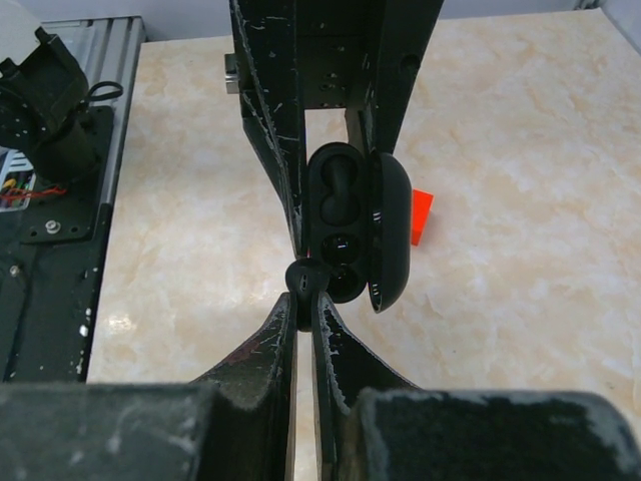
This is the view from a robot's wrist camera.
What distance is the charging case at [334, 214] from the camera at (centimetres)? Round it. Roughly 17 centimetres.
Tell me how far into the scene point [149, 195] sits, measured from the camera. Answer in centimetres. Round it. Depth: 47 centimetres.
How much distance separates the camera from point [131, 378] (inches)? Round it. I'd estimate 14 inches.
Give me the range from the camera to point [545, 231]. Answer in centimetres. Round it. Around 45 centimetres.
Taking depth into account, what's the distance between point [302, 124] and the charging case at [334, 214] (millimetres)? Somewhere around 36 millimetres.
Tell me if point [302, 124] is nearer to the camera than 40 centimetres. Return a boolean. true
